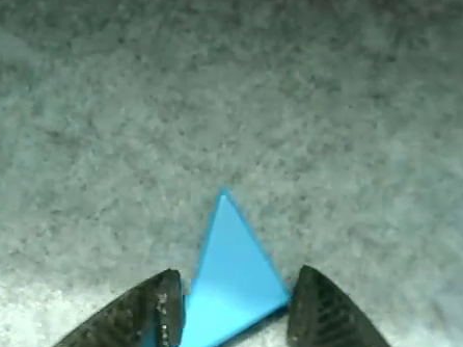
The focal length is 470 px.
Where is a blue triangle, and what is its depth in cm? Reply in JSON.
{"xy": [237, 289], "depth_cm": 11.4}
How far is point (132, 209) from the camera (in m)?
0.130
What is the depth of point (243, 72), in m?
0.138
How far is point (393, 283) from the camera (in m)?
0.124
